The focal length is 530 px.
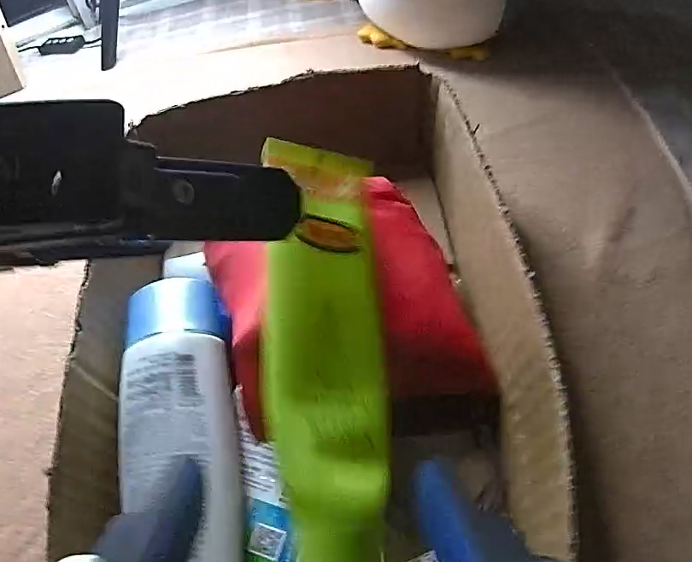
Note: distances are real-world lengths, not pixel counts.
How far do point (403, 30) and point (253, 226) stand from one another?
0.985 ft

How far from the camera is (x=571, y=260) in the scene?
0.847 feet

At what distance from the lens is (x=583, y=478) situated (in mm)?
196

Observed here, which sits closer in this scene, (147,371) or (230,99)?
(147,371)

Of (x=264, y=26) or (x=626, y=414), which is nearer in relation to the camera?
(x=626, y=414)

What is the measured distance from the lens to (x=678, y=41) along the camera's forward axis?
39.0 cm

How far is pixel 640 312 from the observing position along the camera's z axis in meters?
0.237

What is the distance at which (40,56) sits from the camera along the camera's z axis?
503mm

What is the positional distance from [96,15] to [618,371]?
612 mm

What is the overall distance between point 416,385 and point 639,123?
26.5 cm

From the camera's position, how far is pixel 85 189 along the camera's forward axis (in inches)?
2.91

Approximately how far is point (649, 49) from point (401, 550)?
17.40 inches

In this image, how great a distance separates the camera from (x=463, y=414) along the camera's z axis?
21.1 centimetres

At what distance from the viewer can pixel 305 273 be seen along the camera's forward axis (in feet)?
0.549

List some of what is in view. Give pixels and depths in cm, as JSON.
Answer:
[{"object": "lime-green tube", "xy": [325, 388], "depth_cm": 16.3}, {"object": "white bottle", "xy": [175, 423], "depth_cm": 18.2}, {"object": "red pouch", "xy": [427, 321], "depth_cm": 19.2}]

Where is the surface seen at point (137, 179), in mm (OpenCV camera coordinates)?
(-40, -20, 95)

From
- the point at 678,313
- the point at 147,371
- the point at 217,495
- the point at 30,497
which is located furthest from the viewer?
the point at 678,313

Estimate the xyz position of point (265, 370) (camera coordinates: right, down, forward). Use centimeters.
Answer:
(-2.6, 2.9, 16.7)
